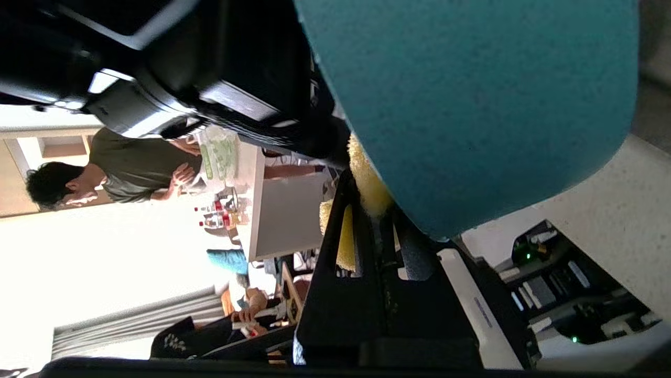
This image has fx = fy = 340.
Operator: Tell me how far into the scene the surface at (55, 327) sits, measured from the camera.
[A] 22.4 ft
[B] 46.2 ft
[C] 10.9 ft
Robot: [C] 10.9 ft
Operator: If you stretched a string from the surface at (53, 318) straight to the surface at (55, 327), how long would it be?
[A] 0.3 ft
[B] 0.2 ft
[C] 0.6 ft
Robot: [A] 0.3 ft
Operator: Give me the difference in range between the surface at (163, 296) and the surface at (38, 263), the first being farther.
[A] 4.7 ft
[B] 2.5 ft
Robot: [B] 2.5 ft
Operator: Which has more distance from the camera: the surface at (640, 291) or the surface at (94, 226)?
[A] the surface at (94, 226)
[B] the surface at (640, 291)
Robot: [A] the surface at (94, 226)
